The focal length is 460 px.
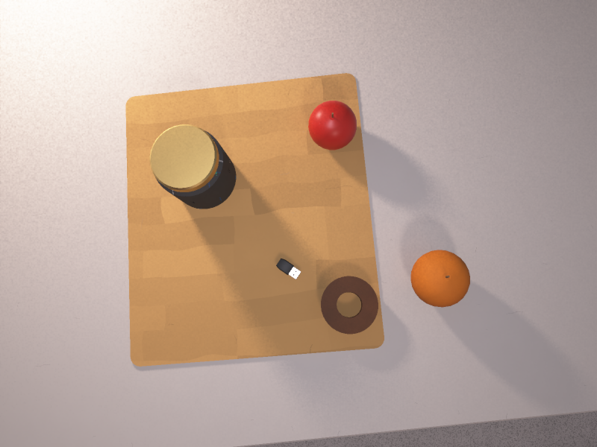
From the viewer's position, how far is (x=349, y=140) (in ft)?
1.966

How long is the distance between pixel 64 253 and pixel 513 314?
1.978 ft

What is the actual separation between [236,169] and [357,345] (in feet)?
0.938

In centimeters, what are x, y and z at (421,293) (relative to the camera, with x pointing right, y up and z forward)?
(14.7, -8.4, 55.2)

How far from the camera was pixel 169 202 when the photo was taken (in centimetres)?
63.8

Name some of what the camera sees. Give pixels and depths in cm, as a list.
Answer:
- USB stick (288, 268): 60.2 cm
- jar (192, 166): 53.6 cm

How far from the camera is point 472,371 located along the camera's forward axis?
576mm

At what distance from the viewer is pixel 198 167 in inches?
21.07

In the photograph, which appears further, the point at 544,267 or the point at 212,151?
the point at 544,267

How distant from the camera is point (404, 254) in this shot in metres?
0.606

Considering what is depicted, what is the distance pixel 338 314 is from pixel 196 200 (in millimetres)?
227

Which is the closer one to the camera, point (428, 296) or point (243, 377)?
point (428, 296)

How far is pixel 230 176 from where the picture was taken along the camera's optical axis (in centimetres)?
59.7

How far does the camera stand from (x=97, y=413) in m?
0.600

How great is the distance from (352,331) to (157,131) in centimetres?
38.6

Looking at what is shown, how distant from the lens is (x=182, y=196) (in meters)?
0.552

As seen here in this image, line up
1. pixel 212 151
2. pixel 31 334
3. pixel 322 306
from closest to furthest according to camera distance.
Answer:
pixel 212 151, pixel 322 306, pixel 31 334

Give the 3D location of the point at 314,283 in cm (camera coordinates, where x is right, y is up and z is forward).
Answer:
(2.1, -7.9, 60.5)
